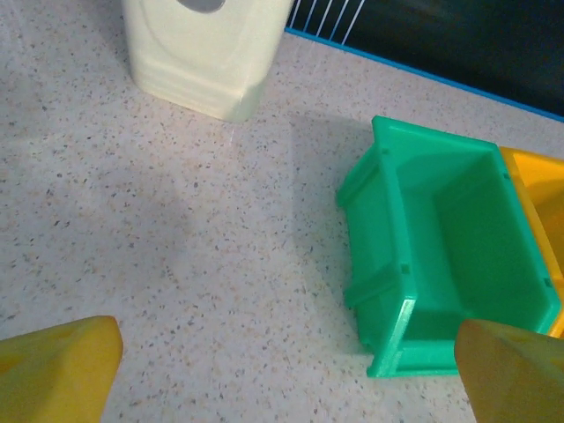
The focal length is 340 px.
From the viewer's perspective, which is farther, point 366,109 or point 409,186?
point 366,109

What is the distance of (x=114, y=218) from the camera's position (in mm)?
249

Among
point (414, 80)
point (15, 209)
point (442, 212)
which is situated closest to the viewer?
point (15, 209)

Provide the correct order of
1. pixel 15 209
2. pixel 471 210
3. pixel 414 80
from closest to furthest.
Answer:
pixel 15 209
pixel 471 210
pixel 414 80

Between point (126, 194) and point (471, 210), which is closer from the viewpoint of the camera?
point (126, 194)

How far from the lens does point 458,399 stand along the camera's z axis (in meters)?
0.257

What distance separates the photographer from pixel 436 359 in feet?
0.758

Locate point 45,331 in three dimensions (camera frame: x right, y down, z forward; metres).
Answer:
(-0.055, 0.028, 0.079)

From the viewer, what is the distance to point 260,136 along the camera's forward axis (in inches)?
12.84

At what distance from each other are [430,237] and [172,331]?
0.239m

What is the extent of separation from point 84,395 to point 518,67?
1.985 feet

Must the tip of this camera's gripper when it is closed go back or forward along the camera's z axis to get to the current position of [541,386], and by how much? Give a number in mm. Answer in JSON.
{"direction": "back", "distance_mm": 30}

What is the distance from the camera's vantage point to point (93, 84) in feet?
0.986

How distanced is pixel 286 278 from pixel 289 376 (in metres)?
0.069

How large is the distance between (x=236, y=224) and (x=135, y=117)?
0.131 meters

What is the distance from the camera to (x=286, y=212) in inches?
11.55

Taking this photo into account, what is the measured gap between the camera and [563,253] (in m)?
0.323

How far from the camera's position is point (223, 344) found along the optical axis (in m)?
0.229

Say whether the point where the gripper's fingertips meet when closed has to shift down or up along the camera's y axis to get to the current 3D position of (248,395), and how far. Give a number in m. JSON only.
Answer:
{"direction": "down", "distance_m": 0.084}

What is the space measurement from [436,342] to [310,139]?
21.1cm

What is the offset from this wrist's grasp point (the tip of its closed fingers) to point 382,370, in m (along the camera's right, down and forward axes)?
(0.063, 0.067, 0.123)

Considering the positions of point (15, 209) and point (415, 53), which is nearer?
point (15, 209)

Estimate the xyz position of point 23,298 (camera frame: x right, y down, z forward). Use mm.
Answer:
(-159, 54, 209)

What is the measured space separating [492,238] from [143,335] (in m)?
0.267

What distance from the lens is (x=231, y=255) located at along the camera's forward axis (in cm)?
26.1

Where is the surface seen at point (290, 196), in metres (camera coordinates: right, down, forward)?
(0.007, -0.013, 0.303)

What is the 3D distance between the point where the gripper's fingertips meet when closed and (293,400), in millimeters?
159
